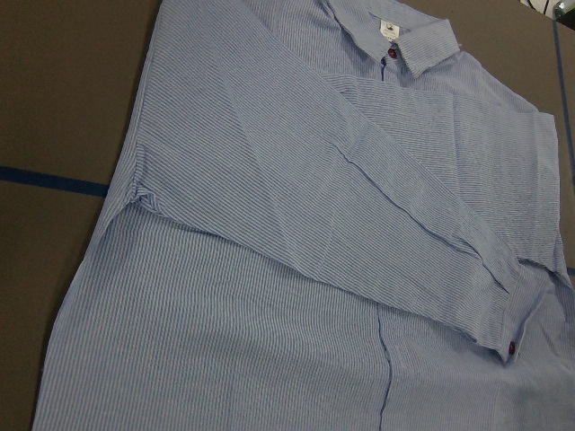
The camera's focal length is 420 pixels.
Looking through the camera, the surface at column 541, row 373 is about 45 cm away.
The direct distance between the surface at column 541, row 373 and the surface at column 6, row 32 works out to 59 cm.
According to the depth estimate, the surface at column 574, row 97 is 62 cm from the camera.
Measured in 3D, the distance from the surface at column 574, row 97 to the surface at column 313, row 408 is 60 cm.
